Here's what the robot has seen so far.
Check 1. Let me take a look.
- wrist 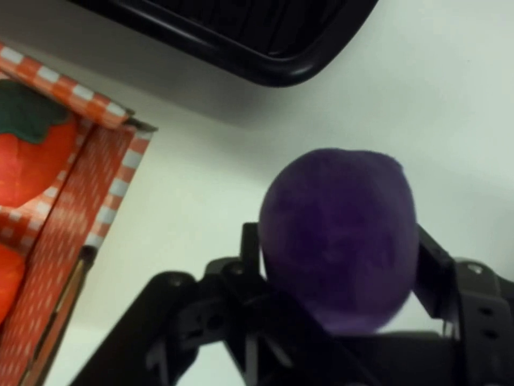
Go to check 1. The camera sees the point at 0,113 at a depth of 15.9 cm.
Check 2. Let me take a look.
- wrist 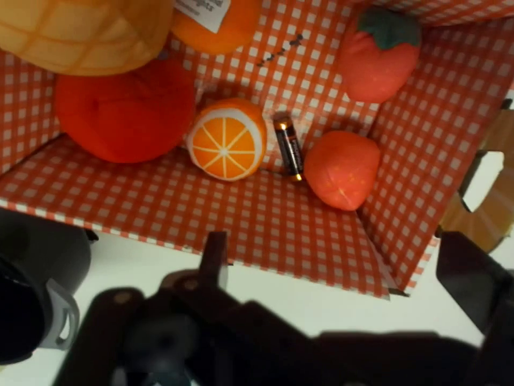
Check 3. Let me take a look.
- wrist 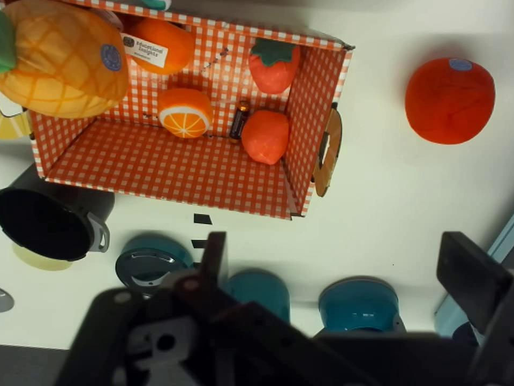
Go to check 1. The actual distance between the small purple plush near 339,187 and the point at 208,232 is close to 12.4 cm.
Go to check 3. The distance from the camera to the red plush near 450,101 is 34.8 cm.
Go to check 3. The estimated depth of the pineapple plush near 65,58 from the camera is 26.2 cm.
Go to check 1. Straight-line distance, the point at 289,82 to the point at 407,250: 10.4 cm.
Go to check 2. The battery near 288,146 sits 29.2 cm from the camera.
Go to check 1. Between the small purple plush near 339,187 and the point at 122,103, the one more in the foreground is the small purple plush near 339,187.
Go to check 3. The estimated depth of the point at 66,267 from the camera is 61.3 cm.
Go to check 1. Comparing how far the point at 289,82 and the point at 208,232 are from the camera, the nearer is the point at 289,82.
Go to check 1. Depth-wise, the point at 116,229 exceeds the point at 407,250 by 10.0 cm.
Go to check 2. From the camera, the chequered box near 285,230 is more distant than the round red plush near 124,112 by 4.9 cm.
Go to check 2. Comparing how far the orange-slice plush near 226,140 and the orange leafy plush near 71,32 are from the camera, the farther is the orange-slice plush.
